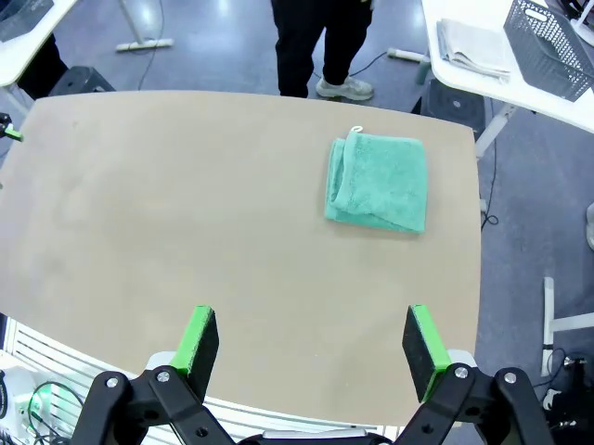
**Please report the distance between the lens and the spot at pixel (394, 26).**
196.6 cm

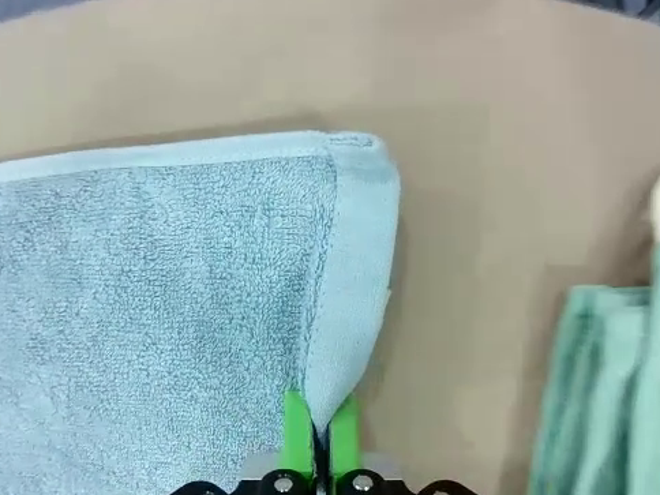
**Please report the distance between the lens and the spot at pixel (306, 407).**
13.6 cm

